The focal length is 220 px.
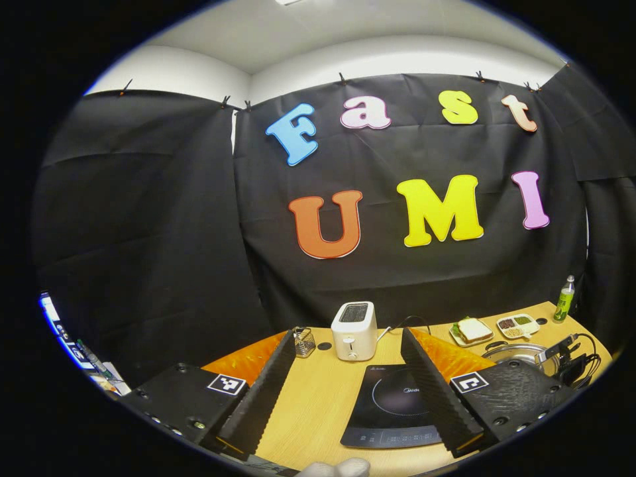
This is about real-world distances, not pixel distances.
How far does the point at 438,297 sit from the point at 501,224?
44.7cm

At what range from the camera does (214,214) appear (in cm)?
85.5

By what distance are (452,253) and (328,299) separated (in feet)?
1.852

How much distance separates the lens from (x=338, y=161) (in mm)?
839

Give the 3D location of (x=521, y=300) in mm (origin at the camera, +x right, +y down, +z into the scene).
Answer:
(894, 321, 575)

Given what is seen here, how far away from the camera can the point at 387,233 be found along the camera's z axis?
0.797m

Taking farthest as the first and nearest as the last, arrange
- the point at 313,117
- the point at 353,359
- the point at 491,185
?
the point at 313,117 > the point at 491,185 > the point at 353,359

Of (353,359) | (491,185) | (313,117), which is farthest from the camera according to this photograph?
(313,117)

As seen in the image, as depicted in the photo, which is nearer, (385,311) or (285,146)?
(385,311)

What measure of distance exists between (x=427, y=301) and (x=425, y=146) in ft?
2.443

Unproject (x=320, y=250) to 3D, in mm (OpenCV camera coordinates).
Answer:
(9, 54, 877)

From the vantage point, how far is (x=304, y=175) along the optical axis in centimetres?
88.4

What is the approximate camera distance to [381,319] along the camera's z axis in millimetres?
818

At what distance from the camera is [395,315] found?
800 mm

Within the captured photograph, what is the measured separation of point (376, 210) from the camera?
2.639 ft

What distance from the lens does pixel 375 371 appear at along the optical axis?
0.439m

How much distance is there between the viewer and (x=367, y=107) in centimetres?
77.2

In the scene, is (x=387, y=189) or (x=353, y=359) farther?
(x=387, y=189)

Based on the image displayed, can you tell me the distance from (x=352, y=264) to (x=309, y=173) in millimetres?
473

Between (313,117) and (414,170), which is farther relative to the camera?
(313,117)

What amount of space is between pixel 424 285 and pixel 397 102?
3.062 ft

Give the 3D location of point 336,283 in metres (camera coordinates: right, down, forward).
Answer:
(0.076, 0.216, 0.865)

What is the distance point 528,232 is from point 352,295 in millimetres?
848
